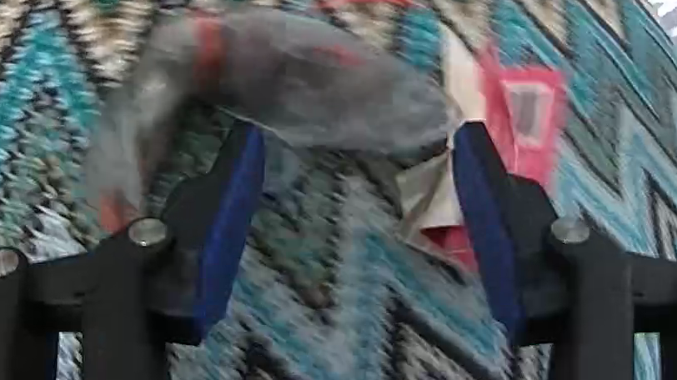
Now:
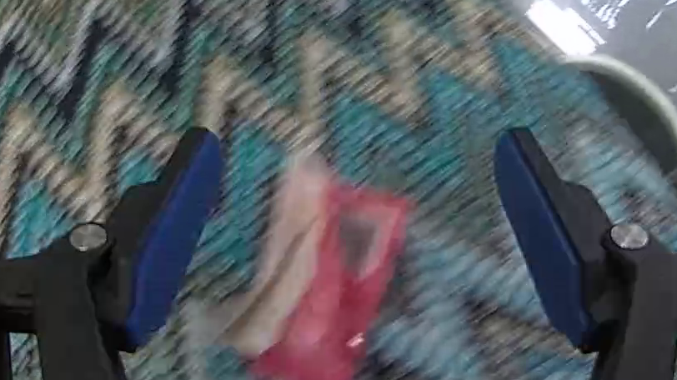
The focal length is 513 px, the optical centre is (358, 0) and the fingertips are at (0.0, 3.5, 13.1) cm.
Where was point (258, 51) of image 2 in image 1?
out of view
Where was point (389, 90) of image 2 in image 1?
[542, 7]
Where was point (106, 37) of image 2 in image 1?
out of view
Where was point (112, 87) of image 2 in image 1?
out of view
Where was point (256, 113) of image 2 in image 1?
out of view
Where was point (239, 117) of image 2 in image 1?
out of view
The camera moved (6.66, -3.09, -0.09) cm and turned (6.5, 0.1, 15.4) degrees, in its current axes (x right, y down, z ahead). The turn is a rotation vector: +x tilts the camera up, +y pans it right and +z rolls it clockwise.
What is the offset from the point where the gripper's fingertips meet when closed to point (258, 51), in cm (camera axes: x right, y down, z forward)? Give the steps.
Same point in image 1: out of view, so can't triangulate
Estimated depth: about 21.0 cm
Right of the camera = (x - centre x) * depth / focal length = (258 - 358) * 21.0 / 513 = -4.1 cm
Down from the camera = (y - centre y) * depth / focal length = (51 - 0) * 21.0 / 513 = 2.1 cm
From the fingertips = (right, down, depth) - fingertips = (-4.1, 2.1, 21.0) - (0.0, 3.5, 13.1) = (-4.1, -1.4, 7.9) cm
Between the fingers? no
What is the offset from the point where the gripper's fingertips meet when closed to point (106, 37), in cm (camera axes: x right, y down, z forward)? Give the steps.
Same point in image 1: out of view, so can't triangulate
Estimated depth: about 19.6 cm
Right of the camera: about -10.6 cm
Down from the camera: about 1.6 cm
From the fingertips = (right, down, depth) - fingertips = (-10.6, 1.6, 19.6) - (0.0, 3.5, 13.1) = (-10.6, -1.9, 6.5) cm
Between the fingers? no
